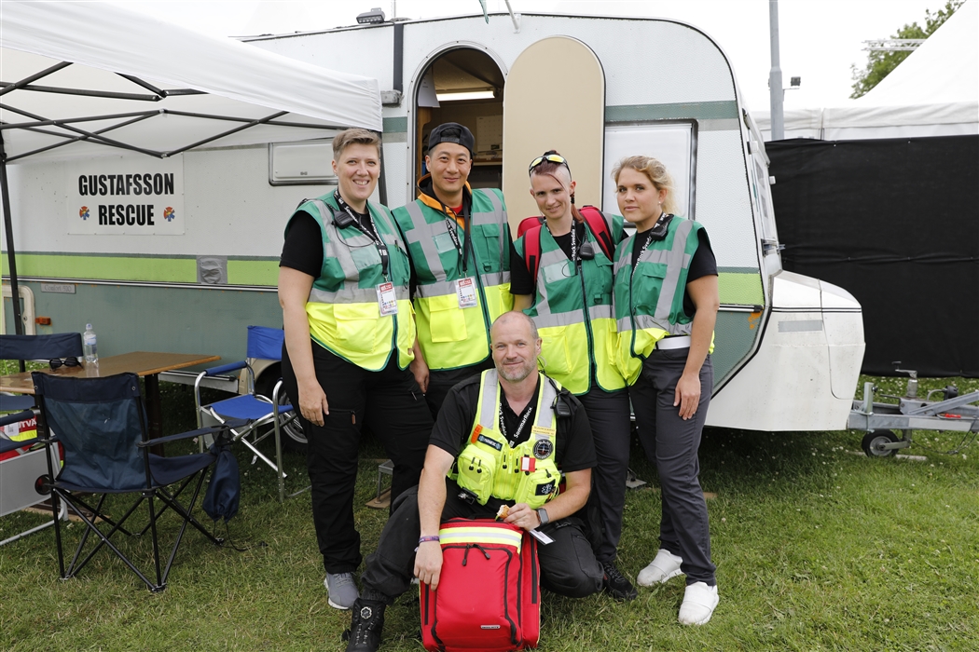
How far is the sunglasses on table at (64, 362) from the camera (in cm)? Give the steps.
Edge pixels: (49, 365), (79, 361)
Real size: about 20.0 cm
Size in pixels = sqrt((79 - 49)^2 + (365 - 361)^2) = 30 px
Focal length: about 720 px
Depth = focal length * real size / size in pixels = 720 * 20.0 / 30 = 480.0 cm
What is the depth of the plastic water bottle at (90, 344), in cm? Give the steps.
Edge pixels: (88, 323), (91, 364)
Real size: about 27.6 cm
Size in pixels = sqrt((91 - 88)^2 + (364 - 323)^2) = 41 px
Depth = focal length * real size / size in pixels = 720 * 27.6 / 41 = 484.7 cm
